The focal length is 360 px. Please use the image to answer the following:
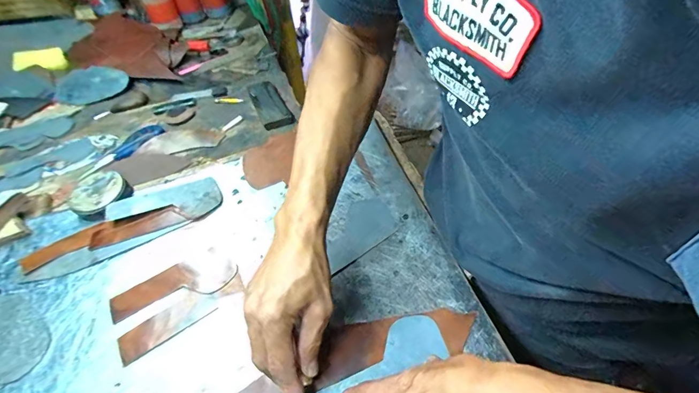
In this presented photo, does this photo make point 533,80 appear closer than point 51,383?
Yes

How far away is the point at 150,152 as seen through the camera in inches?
24.68

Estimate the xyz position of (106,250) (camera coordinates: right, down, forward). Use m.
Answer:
(-0.318, 0.071, 0.477)

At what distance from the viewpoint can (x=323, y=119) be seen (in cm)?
36.6

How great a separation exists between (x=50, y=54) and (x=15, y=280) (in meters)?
0.690

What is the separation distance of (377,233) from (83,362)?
1.146 ft

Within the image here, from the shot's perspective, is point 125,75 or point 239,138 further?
point 125,75

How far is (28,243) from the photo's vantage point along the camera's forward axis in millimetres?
500

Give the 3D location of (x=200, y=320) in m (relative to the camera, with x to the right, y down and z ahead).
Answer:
(-0.166, 0.138, 0.406)

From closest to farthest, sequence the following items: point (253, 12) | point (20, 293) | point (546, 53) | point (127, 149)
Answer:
point (546, 53) → point (20, 293) → point (127, 149) → point (253, 12)

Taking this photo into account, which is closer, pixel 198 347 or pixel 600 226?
pixel 600 226

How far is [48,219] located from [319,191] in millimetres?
438

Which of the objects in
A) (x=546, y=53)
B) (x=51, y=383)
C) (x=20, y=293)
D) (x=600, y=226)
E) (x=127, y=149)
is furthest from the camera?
(x=127, y=149)

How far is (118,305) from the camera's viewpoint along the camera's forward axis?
0.427 meters

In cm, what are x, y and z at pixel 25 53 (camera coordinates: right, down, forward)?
(-76.5, -33.7, 86.0)

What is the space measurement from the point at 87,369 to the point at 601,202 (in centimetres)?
48.3

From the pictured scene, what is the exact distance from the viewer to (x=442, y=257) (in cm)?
41.8

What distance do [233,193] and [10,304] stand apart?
0.291 metres

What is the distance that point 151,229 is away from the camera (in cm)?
49.4

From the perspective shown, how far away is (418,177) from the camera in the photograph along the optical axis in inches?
19.81

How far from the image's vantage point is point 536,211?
0.808ft

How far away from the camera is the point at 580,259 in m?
0.241

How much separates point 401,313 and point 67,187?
1.914 feet
